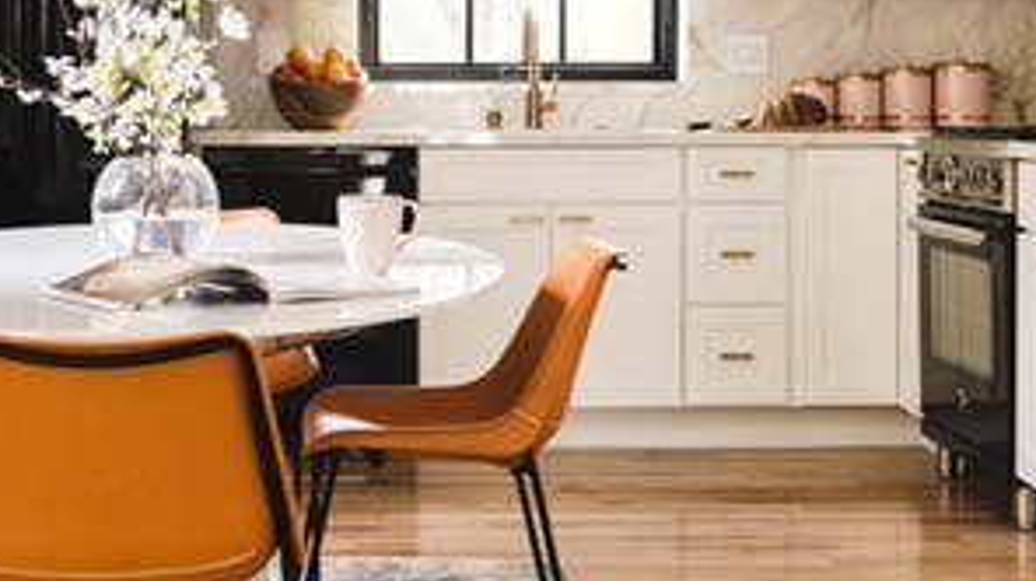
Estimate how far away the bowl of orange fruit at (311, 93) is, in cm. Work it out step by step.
Opposite edges: (268, 86), (366, 86)
Physical size ≈ 27.9 cm
Size in the image = 366 - 268 = 98 px
Focal length ≈ 2040 px
Distance = focal length * physical size / size in the image = 2040 * 27.9 / 98 = 580.8 cm
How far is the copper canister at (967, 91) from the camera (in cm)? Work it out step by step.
Opposite edges: (964, 61), (964, 128)
Physical size ≈ 19.5 cm
Size in the image = 128 - 61 = 67 px
Distance = focal length * physical size / size in the image = 2040 * 19.5 / 67 = 593.7 cm
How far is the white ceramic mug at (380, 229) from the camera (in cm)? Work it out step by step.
Opposite edges: (375, 193), (375, 277)
Physical size ≈ 11.9 cm
Size in the image = 277 - 193 = 84 px
Distance = focal length * physical size / size in the image = 2040 * 11.9 / 84 = 289.0 cm
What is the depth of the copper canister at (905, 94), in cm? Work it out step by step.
Opposite edges: (908, 66), (908, 130)
Physical size ≈ 18.7 cm
Size in the image = 130 - 66 = 64 px
Distance = focal length * physical size / size in the image = 2040 * 18.7 / 64 = 596.1 cm
